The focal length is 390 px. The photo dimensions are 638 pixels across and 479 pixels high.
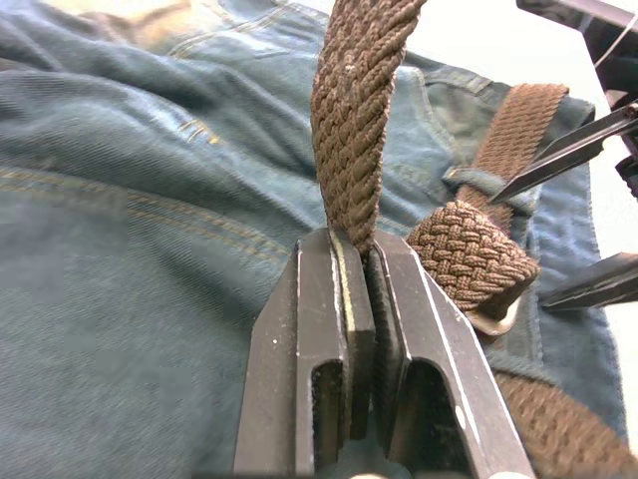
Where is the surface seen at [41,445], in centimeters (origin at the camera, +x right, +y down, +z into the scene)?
(-7.8, 5.9, 11.0)

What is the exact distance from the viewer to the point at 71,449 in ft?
0.363

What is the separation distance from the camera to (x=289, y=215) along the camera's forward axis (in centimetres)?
16.8

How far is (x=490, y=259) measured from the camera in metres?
0.146

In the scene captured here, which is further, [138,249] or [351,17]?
[138,249]

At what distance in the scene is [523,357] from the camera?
0.158 meters

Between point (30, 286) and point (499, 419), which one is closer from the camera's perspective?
point (499, 419)

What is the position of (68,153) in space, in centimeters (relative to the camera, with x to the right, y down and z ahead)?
(-10.0, -3.4, 15.7)

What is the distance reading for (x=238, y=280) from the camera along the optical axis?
14.9cm

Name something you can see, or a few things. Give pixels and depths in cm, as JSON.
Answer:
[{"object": "braided belt", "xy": [351, 111], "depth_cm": 7.4}]

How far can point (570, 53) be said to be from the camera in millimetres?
484

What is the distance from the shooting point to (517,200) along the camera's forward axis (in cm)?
21.1

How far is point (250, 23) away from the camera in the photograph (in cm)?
30.9

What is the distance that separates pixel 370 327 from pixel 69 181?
0.145m

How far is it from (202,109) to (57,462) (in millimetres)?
169

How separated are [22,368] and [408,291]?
123 mm

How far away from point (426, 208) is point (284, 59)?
14.4 centimetres

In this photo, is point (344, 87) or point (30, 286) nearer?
point (344, 87)
